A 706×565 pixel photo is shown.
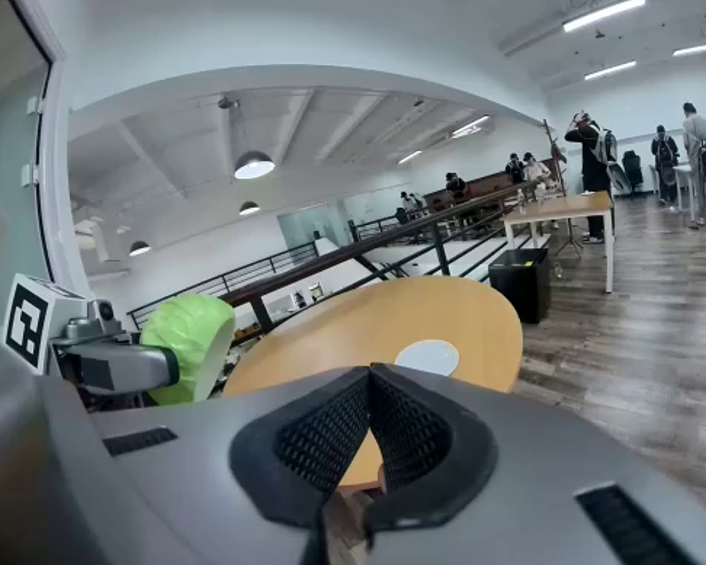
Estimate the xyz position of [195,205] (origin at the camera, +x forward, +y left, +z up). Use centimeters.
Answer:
(512.8, 434.7, 197.0)

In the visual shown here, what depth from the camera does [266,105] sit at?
316.3cm

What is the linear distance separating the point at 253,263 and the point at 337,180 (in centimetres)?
371.1

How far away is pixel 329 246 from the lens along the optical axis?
20.383ft

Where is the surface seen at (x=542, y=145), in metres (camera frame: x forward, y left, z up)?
(3.839, -4.949, 3.479)

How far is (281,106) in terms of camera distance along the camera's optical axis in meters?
3.375

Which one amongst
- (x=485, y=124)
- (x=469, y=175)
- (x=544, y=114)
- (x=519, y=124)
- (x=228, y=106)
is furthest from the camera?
(x=469, y=175)

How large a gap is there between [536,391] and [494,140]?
6.741m

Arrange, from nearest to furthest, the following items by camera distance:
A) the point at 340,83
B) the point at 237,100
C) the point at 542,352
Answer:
the point at 542,352
the point at 340,83
the point at 237,100

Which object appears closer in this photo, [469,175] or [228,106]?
[228,106]

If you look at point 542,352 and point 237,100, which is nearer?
point 542,352

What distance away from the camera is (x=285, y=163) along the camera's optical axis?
5.968m

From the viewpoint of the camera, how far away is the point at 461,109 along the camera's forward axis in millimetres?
4393

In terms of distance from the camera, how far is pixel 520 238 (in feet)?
8.778

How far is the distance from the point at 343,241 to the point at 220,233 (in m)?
3.817

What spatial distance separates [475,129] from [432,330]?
22.600 ft

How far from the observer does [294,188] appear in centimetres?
622.5

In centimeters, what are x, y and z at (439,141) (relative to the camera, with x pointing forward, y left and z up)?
(561.0, -263.7, 433.7)

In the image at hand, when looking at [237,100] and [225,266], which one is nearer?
[237,100]

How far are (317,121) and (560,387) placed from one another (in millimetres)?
5917

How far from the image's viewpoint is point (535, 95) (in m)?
2.727

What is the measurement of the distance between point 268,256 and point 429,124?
6.290 metres

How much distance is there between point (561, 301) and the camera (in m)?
1.411
